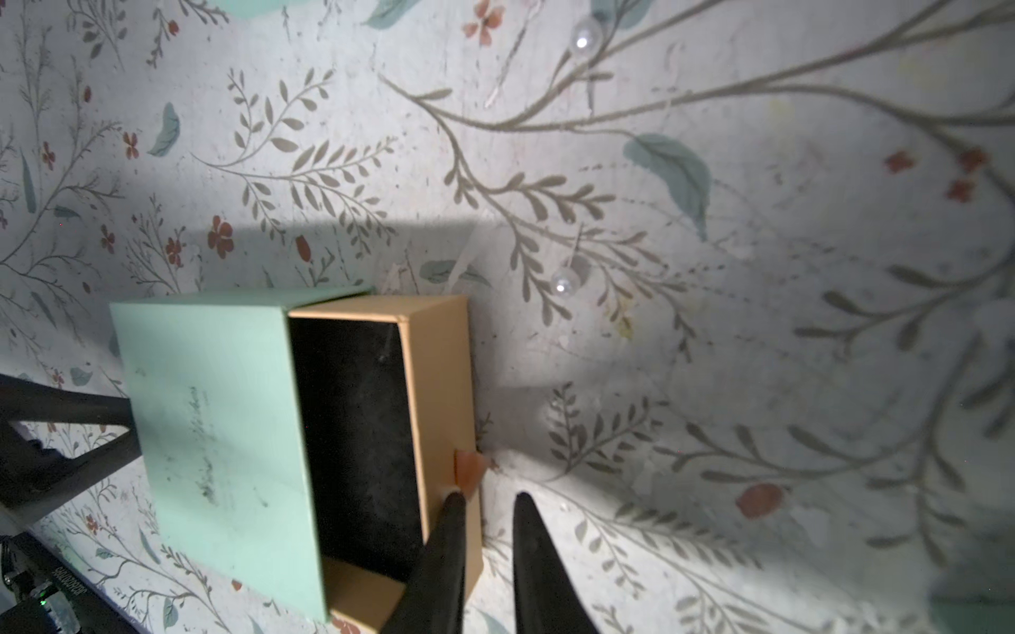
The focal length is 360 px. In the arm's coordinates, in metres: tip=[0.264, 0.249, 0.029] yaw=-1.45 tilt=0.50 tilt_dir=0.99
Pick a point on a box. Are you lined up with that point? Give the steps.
Box: at (297, 496)
Spot straight below the gripper: (519, 472)
Error right in the image ≈ -0.050 m
Error up in the image ≈ 0.003 m
Image right, in the arm's axes = (cos(yaw), sin(yaw)) = (cos(-1.45), sin(-1.45)) = (0.121, -0.993)
Image up, in the arm's axes = (-sin(yaw), cos(yaw)) = (0.993, 0.121)
Move = error right × image right + error up × image up = -0.050 × (0.121, -0.993) + 0.003 × (0.993, 0.121) = (-0.003, 0.050) m
Target = tip + move = (0.264, 0.249) + (-0.003, 0.050) = (0.261, 0.299) m
Length of the move = √((-0.003)² + 0.050²) = 0.050 m
Lined up (within 0.02 m)? 0.050 ≥ 0.02, so no
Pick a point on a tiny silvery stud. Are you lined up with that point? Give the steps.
Tiny silvery stud: at (565, 280)
Spot straight below the gripper: (519, 472)
Error right in the image ≈ 0.014 m
Error up in the image ≈ 0.059 m
Image right, in the arm's axes = (cos(yaw), sin(yaw)) = (cos(-1.45), sin(-1.45)) = (0.121, -0.993)
Image up, in the arm's axes = (-sin(yaw), cos(yaw)) = (0.993, 0.121)
Move = error right × image right + error up × image up = 0.014 × (0.121, -0.993) + 0.059 × (0.993, 0.121) = (0.060, -0.007) m
Target = tip + move = (0.264, 0.249) + (0.060, -0.007) = (0.324, 0.242) m
Length of the move = √(0.060² + (-0.007)²) = 0.060 m
Lined up (within 0.02 m)? 0.060 ≥ 0.02, so no
